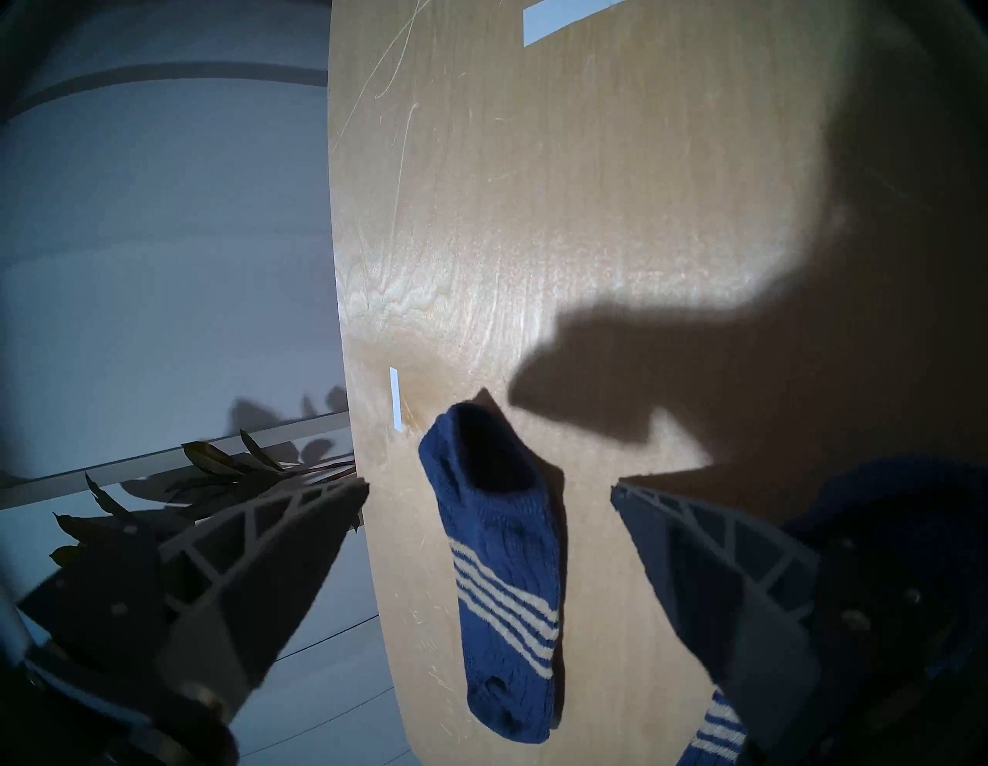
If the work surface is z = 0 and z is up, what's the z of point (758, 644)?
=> 40 millimetres.
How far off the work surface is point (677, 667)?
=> 0 millimetres.
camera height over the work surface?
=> 100 millimetres.
